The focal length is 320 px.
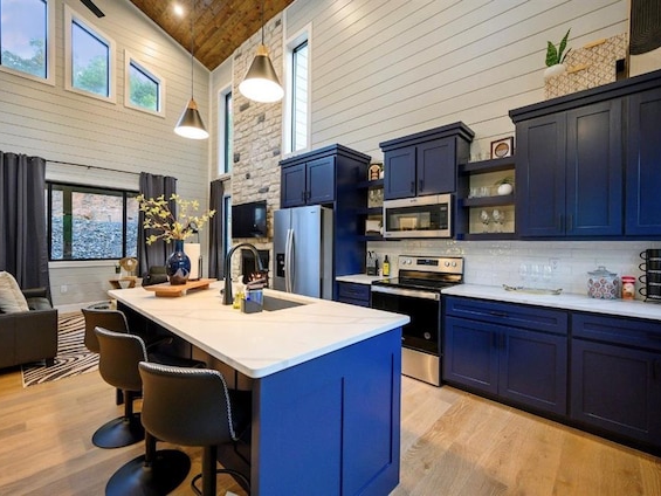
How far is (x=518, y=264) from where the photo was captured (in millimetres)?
3139

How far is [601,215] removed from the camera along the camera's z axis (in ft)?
7.94

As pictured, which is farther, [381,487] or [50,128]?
[50,128]

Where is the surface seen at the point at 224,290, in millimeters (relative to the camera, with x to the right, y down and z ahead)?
(-722, 287, 2144)

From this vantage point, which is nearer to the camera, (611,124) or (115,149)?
(611,124)

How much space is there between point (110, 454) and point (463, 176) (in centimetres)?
368

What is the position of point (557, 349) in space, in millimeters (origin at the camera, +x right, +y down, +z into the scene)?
(1651, 737, 2385)

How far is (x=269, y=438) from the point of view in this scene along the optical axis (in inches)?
43.3

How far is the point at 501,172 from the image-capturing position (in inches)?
127

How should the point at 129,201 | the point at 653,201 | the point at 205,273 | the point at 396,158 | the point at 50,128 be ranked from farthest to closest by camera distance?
the point at 205,273 → the point at 129,201 → the point at 50,128 → the point at 396,158 → the point at 653,201

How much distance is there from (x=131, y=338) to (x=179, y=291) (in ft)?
2.55

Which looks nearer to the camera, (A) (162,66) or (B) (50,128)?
(B) (50,128)

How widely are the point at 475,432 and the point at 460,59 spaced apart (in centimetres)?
361

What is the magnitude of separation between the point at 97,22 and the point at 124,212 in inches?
137

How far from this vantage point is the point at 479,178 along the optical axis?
11.0ft

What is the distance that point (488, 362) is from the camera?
2725mm

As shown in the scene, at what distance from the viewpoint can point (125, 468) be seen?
182 centimetres

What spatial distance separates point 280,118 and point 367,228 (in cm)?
276

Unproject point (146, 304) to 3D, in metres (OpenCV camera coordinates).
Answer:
(-1.19, 0.37, 2.04)

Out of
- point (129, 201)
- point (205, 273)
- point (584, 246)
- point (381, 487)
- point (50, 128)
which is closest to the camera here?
point (381, 487)

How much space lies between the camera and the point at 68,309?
5610mm

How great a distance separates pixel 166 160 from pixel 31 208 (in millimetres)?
2535

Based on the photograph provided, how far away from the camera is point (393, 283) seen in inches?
132
